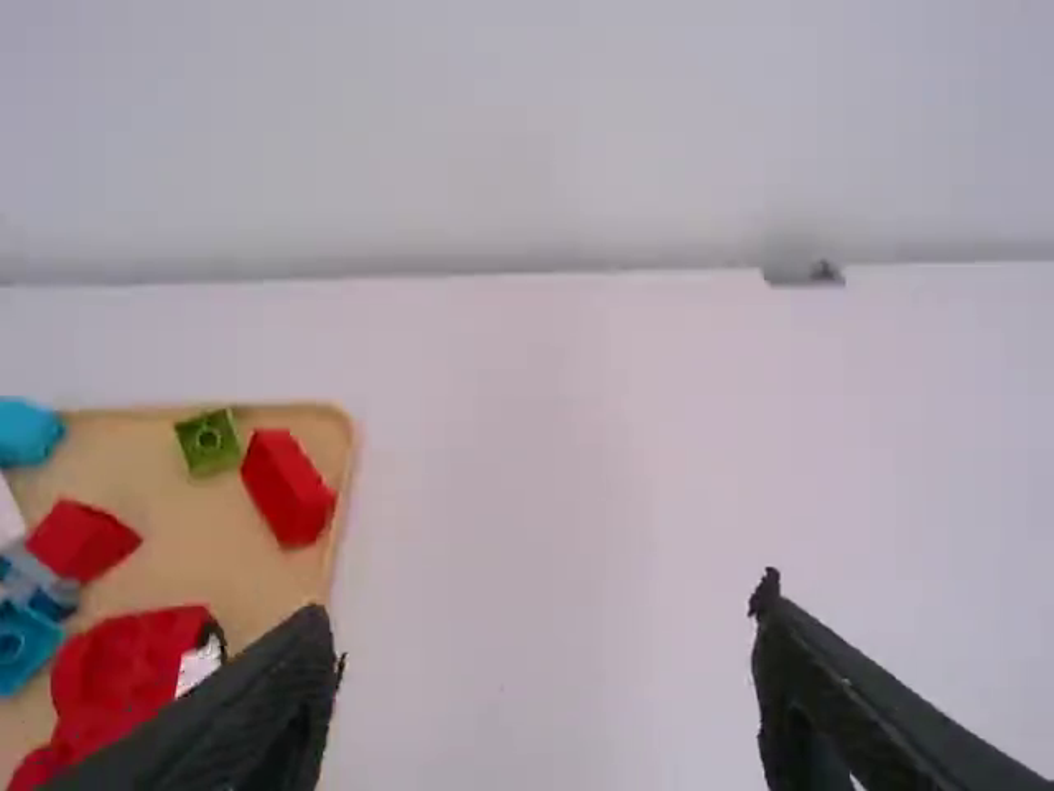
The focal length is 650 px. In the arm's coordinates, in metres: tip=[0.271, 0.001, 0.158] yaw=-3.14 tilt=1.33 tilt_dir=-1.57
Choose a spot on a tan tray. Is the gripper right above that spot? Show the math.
Tan tray: at (216, 546)
Going straight down, the gripper lands: below the picture
Gap right in the picture ≈ -0.178 m
Gap up in the picture ≈ 0.162 m
Picture right, in the arm's axes = (cos(yaw), sin(yaw)) = (cos(-3.14), sin(-3.14)) = (-1.000, -0.002)
Picture up, in the arm's axes = (-sin(yaw), cos(yaw)) = (0.002, -1.000)
Move = gap right * picture right + gap up * picture up = -0.178 * (-1.000, -0.002) + 0.162 * (0.002, -1.000) = (0.178, -0.162) m
Target = tip + move = (0.271, 0.001) + (0.178, -0.162) = (0.449, -0.161) m
Length of the move = sqrt(0.178^2 + (-0.162)^2) = 0.241 m
Lined up (within 0.02 m)? 0.241 >= 0.02, so no
